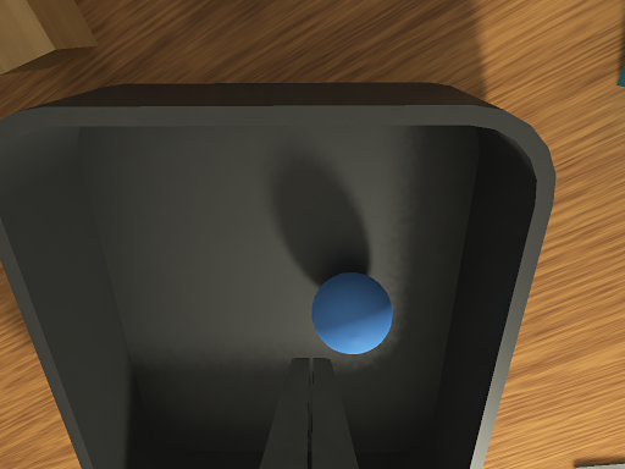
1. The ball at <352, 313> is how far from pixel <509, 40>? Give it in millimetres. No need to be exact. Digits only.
143
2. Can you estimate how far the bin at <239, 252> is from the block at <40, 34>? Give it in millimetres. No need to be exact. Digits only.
129
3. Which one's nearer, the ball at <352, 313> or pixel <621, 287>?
ball at <352, 313>
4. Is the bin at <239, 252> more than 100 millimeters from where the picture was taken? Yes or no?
Yes
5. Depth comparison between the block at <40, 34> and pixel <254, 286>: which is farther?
pixel <254, 286>
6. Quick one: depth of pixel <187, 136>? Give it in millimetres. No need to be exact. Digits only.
204
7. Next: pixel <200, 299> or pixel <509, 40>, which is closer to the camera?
pixel <509, 40>
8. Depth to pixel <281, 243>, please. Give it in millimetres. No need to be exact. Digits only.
230
